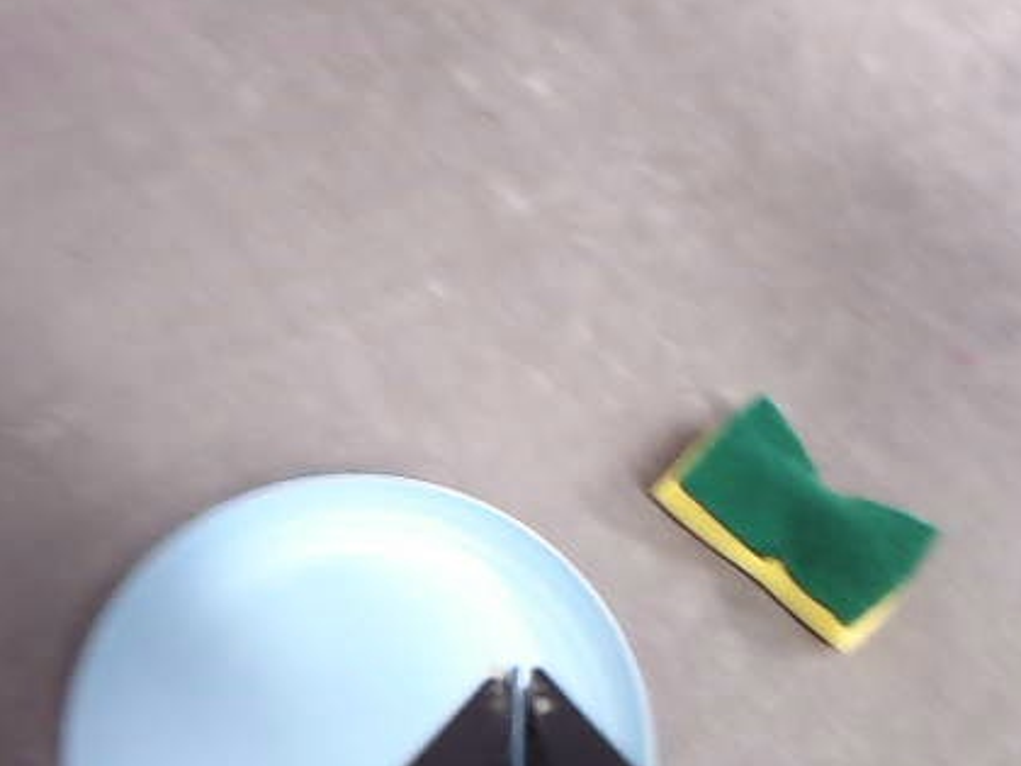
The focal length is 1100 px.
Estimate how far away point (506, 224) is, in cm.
55.7
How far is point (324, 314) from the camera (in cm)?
50.4
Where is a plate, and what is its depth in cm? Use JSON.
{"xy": [288, 650], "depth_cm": 41.4}
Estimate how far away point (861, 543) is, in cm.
45.3
